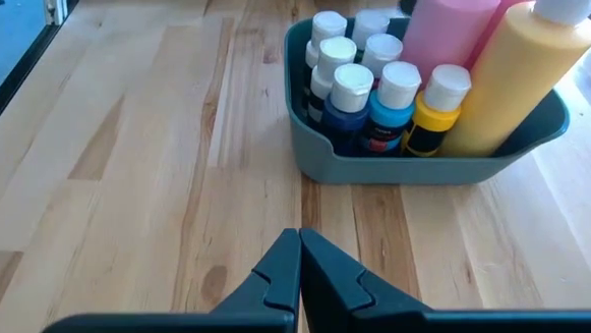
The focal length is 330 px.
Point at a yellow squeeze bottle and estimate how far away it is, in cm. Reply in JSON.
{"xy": [540, 41], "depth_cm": 18.6}
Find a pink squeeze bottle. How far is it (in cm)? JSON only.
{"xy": [450, 21], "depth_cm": 21.3}
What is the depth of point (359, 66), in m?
0.24
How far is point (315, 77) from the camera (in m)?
0.26
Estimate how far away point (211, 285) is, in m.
0.25
